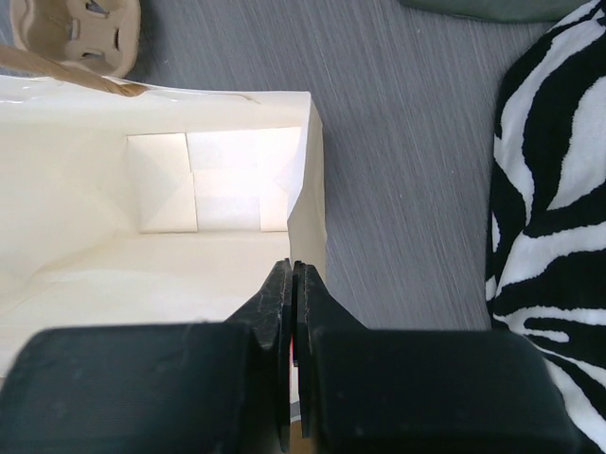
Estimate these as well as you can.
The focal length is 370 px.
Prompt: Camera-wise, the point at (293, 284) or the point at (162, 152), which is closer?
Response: the point at (293, 284)

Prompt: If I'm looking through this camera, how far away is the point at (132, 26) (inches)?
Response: approximately 14.7 inches

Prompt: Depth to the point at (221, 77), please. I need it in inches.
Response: approximately 15.3 inches

